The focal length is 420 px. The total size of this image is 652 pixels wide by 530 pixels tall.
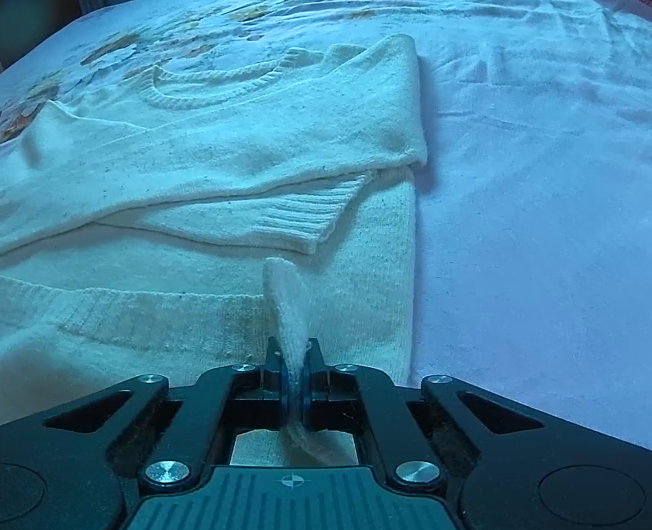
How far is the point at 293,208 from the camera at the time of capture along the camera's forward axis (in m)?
0.221

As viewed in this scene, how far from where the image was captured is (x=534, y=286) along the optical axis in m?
0.169

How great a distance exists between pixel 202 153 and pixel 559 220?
0.736ft

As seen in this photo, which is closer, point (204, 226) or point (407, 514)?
point (407, 514)

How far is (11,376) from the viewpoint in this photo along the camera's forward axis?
14.6 centimetres

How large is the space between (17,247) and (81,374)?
0.165m

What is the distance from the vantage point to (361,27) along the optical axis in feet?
1.342

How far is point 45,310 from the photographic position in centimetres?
19.0

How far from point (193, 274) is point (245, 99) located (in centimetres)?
19.4

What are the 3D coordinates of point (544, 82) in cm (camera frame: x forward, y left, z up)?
(28.5, -17.7, 14.2)

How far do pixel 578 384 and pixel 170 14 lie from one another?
881 millimetres

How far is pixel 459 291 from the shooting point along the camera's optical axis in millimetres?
173

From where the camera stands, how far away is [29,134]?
1.179 feet

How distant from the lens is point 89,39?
788 millimetres

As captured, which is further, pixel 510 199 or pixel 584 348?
pixel 510 199

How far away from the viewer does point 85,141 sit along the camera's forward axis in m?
0.326

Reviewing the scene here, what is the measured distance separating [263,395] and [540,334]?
11.6cm

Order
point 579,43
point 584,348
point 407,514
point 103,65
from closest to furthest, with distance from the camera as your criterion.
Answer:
point 407,514, point 584,348, point 579,43, point 103,65

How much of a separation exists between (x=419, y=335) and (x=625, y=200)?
148 mm

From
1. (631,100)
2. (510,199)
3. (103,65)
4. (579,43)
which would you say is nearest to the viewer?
(510,199)

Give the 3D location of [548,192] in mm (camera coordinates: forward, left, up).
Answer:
(205, -121, 38)

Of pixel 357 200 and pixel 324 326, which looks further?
pixel 357 200

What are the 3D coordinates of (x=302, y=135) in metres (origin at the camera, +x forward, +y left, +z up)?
(0.267, 0.014, 0.084)
